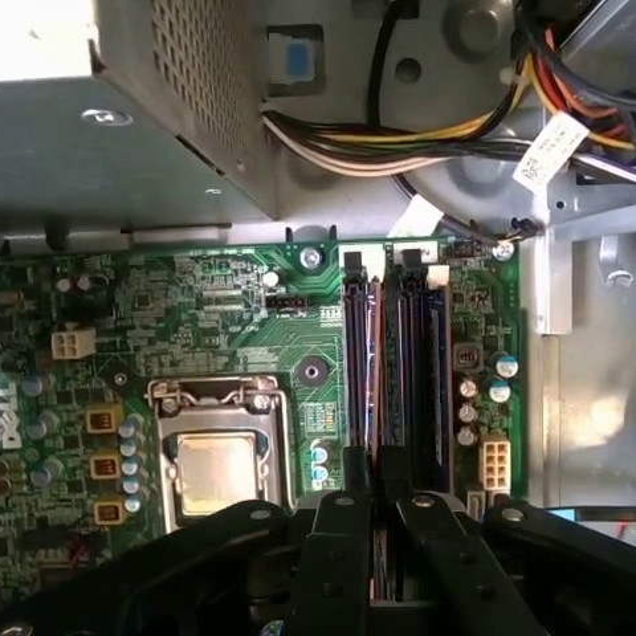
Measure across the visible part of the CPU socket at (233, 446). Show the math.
Actual size ≈ 5.1 cm
Edges: (161, 456), (291, 438)
Size in the image = √((291 − 161)² + (456 − 438)²) = 131 px
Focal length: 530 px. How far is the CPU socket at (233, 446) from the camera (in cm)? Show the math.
Depth = focal length × actual size / size in the image = 530 × 5.1 / 131 = 20.6 cm
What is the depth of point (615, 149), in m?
0.177
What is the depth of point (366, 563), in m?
0.088
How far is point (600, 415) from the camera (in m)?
0.219
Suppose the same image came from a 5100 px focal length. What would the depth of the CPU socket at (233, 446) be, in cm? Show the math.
Depth = focal length × actual size / size in the image = 5100 × 5.1 / 131 = 198.5 cm
